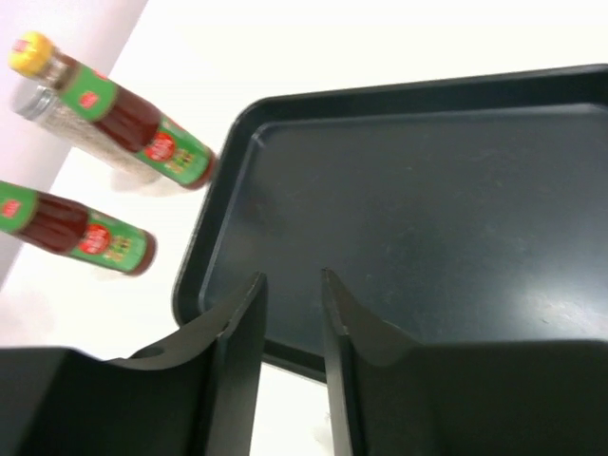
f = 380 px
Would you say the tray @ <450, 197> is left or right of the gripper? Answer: It's right for the tray @ <450, 197>.
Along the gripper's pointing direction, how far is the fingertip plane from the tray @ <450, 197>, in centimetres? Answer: 11.8 centimetres more.
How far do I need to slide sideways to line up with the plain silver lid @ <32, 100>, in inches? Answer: 9.6 inches left, more or less.
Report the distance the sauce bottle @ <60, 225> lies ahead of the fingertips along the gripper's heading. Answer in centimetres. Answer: Around 13.6 centimetres to go.
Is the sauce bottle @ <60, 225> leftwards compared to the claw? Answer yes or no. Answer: Yes.
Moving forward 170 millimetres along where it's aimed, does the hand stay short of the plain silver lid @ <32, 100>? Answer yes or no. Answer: Yes.
